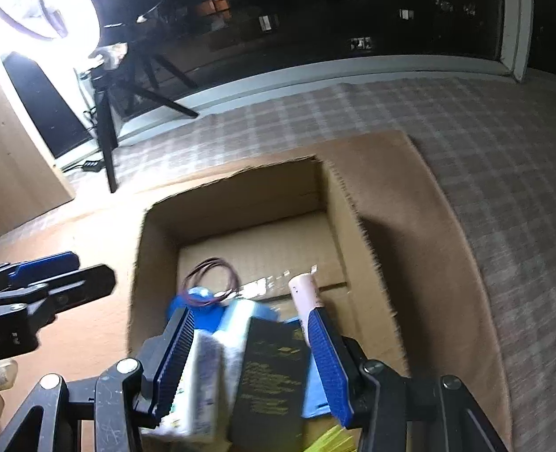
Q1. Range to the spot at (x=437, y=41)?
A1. about 374 millimetres

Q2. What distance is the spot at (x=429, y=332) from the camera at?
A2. about 180 millimetres

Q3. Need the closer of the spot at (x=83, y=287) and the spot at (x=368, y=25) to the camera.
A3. the spot at (x=83, y=287)

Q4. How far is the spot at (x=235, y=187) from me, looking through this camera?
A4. about 234 millimetres

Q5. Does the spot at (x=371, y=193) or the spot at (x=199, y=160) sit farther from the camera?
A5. the spot at (x=199, y=160)

